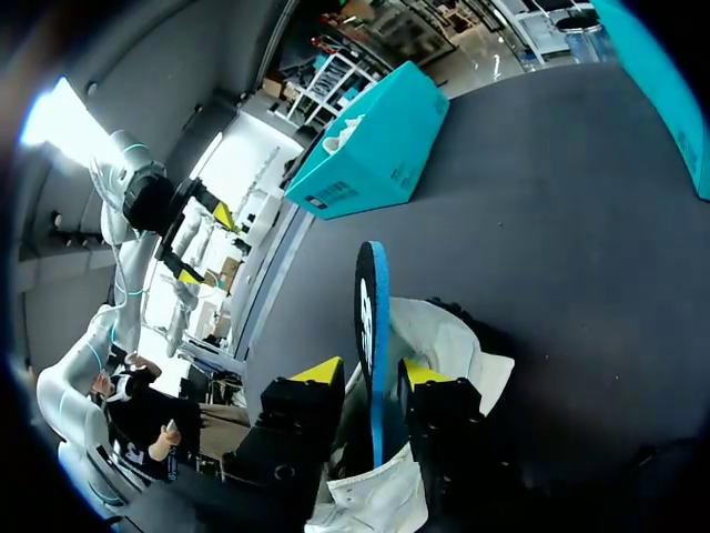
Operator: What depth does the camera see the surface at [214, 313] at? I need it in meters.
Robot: 3.612 meters.
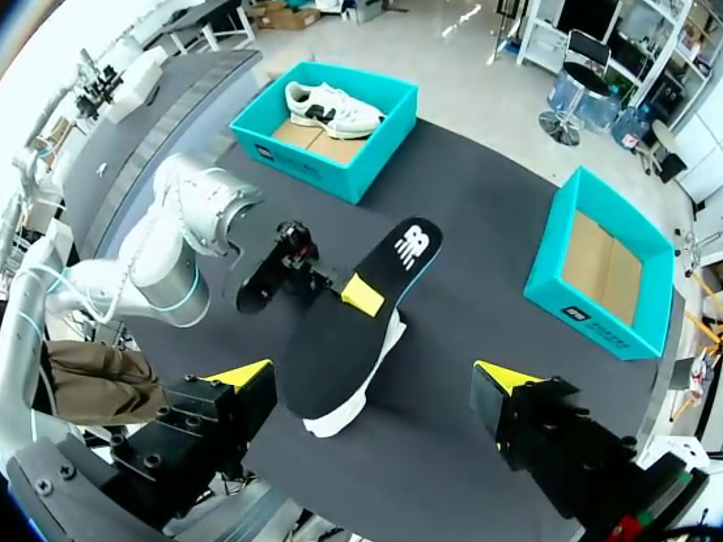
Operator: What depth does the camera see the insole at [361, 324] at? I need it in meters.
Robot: 0.264 meters.
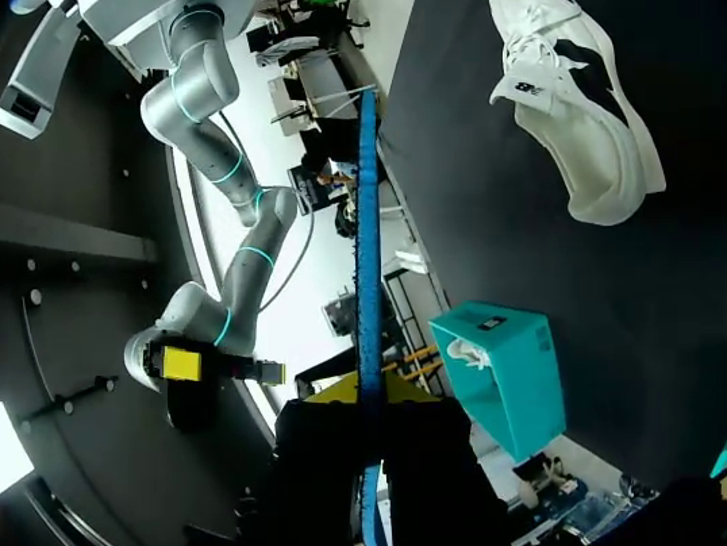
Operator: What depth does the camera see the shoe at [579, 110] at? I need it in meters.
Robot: 0.153 meters.
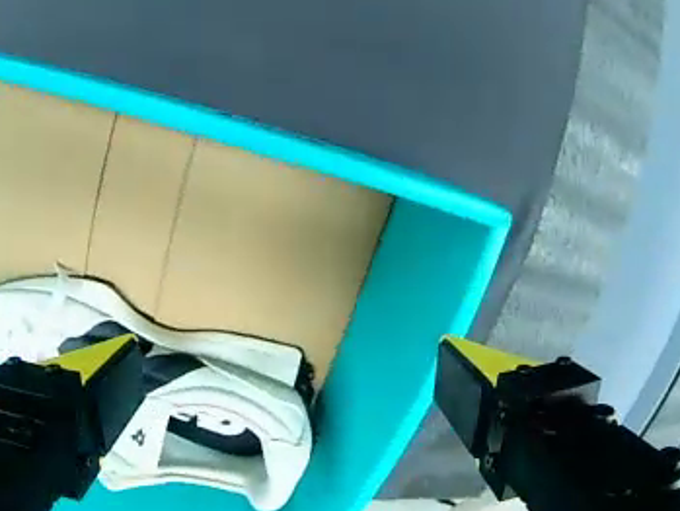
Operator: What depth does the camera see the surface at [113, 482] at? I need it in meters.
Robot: 0.208 meters.
